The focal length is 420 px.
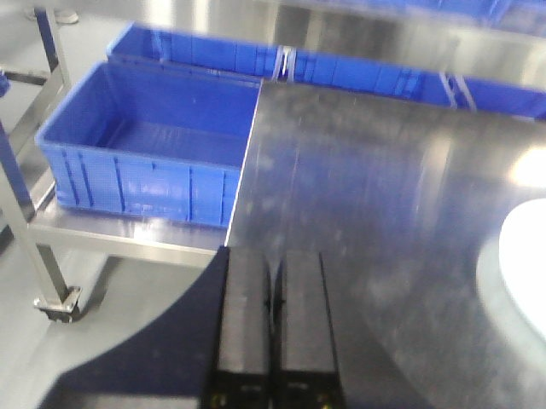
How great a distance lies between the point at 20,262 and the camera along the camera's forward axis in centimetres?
126.0

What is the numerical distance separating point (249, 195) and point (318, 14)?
23.9 cm

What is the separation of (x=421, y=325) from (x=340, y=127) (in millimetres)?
249

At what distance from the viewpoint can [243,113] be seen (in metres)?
1.089

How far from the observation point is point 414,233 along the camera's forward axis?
380 millimetres

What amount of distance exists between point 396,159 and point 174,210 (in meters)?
0.539

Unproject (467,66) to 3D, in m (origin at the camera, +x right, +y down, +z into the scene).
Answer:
(0.241, -0.137, 0.517)

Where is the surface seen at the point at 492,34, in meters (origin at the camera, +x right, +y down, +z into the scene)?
(0.256, -0.166, 0.488)

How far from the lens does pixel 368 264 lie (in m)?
0.348

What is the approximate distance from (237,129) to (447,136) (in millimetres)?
691

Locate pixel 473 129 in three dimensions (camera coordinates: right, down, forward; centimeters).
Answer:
(25.1, -6.2, 52.1)

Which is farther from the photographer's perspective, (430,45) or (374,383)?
(430,45)

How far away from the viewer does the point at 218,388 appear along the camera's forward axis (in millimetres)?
72

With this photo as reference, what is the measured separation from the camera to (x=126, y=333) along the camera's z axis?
1131mm

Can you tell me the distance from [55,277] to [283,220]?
833mm

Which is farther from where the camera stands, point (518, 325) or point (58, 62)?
point (58, 62)

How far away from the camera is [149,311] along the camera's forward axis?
1.196 m

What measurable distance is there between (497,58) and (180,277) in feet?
3.426

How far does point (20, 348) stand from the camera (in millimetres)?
1078

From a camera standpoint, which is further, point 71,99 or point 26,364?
point 26,364

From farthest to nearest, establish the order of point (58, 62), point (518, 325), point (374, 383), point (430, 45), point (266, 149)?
1. point (58, 62)
2. point (430, 45)
3. point (266, 149)
4. point (518, 325)
5. point (374, 383)

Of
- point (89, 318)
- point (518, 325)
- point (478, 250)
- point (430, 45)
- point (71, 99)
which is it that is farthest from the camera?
point (89, 318)

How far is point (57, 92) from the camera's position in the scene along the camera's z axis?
1.472m
